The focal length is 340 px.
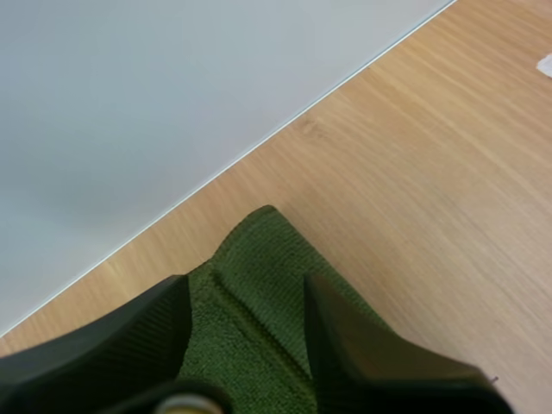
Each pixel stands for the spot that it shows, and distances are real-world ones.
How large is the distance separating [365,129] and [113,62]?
0.386ft

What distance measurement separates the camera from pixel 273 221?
147 millimetres

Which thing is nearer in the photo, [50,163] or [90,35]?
[90,35]

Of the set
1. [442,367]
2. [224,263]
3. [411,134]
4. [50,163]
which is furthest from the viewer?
[411,134]

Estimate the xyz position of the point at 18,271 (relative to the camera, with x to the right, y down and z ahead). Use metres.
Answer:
(-0.117, 0.029, 0.147)

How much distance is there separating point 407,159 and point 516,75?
7.0 centimetres

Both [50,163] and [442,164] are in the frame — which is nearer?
[50,163]

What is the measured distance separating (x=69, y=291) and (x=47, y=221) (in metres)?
0.059

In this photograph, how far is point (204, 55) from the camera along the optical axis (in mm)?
120

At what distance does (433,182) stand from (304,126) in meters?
0.071

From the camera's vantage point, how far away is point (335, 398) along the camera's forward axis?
0.070m

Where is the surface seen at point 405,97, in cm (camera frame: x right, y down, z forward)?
(6.4, -5.6, 17.3)

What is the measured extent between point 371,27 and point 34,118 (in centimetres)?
14.9

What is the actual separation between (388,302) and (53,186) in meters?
0.141

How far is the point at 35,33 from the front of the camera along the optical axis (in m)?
0.084

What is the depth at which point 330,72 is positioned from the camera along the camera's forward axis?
0.172 metres

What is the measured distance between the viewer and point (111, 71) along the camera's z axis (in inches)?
4.07

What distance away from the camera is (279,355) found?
0.134 meters

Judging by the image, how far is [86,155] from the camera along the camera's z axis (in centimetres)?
12.2

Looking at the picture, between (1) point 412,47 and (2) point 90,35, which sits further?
(1) point 412,47

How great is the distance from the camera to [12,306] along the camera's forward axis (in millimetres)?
163

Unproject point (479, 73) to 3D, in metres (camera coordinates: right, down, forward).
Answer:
(0.100, -0.067, 0.169)

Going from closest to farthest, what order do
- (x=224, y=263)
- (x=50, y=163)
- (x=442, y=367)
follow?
(x=442, y=367) < (x=50, y=163) < (x=224, y=263)
